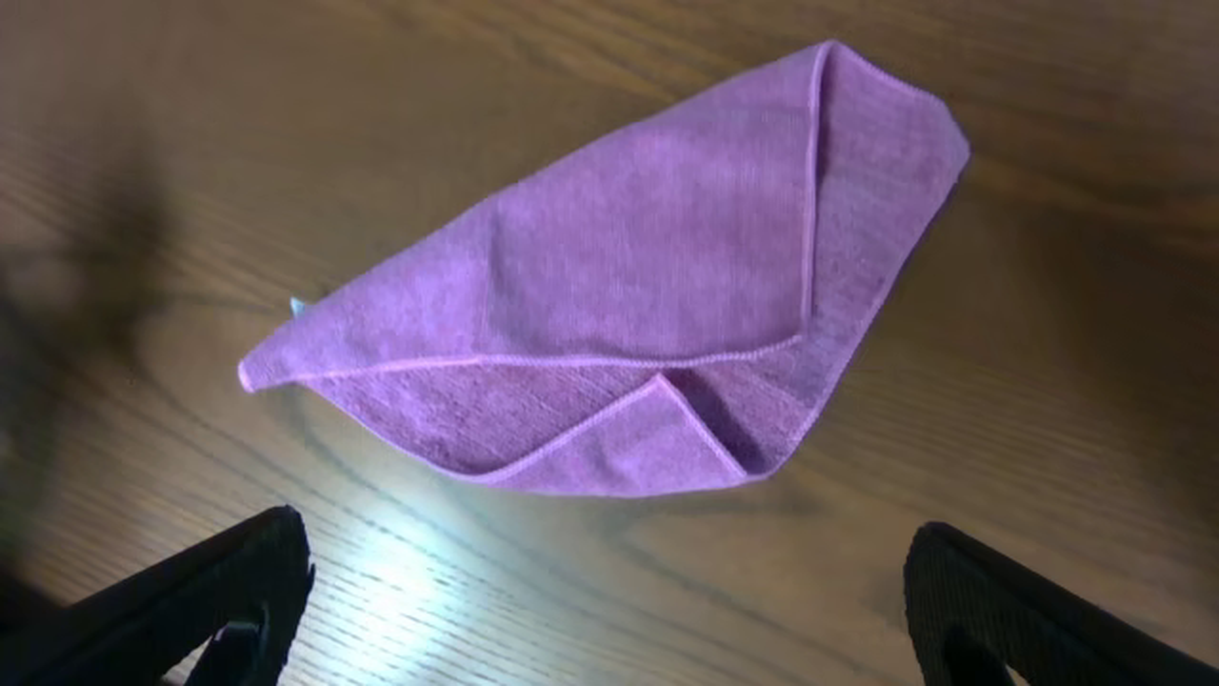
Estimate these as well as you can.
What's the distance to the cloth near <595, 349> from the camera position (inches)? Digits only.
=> 12.5
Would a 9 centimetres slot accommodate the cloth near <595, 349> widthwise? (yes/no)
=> no
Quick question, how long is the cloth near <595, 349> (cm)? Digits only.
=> 32.0
